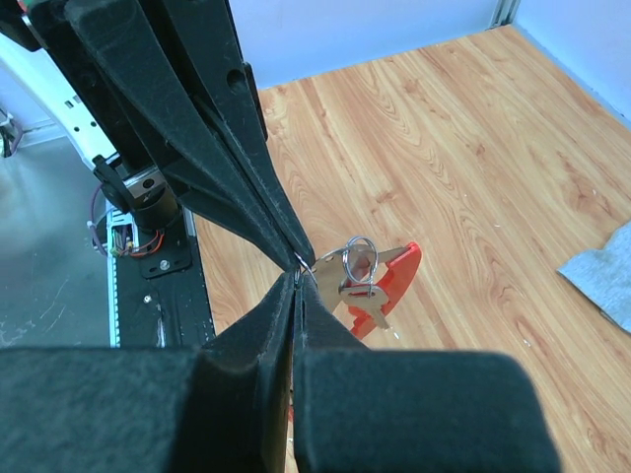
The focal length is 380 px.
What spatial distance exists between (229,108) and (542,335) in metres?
0.463

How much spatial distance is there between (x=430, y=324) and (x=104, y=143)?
440 millimetres

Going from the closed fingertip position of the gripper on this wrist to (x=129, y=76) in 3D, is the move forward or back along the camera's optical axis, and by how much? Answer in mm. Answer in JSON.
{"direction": "back", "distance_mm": 21}

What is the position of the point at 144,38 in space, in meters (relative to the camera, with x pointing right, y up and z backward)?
(-0.056, 0.065, -0.126)

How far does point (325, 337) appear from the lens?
85 mm

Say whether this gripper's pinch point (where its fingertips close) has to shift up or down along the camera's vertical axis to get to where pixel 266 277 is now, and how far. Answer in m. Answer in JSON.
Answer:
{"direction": "down", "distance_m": 0.039}

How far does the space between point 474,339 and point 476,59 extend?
1.827 ft

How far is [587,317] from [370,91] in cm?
49.6

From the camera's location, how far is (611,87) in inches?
25.55

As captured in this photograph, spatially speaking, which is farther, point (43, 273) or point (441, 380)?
point (43, 273)

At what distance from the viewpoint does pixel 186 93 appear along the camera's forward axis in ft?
0.481

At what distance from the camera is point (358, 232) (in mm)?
546

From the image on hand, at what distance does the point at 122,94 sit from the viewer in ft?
0.470

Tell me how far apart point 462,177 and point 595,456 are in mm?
375

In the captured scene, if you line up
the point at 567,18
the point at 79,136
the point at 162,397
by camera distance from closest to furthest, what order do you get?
the point at 162,397 → the point at 79,136 → the point at 567,18

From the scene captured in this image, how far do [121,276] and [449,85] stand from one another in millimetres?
638

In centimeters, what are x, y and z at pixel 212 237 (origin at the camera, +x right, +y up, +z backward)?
(-14.5, -0.6, -55.8)

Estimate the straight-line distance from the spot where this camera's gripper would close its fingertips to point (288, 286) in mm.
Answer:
21

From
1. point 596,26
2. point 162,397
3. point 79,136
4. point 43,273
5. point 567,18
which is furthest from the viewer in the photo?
point 567,18

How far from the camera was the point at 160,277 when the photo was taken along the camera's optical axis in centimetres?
52.5

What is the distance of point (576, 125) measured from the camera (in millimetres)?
627

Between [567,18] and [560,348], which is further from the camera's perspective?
[567,18]

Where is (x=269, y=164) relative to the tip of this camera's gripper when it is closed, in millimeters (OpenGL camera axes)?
(-11, 48, -7)

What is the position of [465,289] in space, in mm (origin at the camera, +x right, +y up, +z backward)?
(196, -71, -489)

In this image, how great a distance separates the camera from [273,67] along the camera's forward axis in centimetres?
76.4

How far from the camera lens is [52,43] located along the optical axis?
126mm

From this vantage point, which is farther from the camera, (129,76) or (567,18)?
(567,18)
